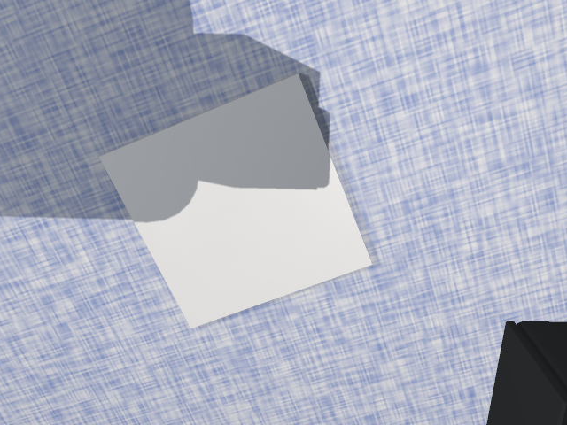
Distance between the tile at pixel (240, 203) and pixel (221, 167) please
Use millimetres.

15

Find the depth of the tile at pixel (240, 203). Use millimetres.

205

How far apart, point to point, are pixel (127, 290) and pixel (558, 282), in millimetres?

170

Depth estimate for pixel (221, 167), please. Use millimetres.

201

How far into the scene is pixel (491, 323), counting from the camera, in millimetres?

225

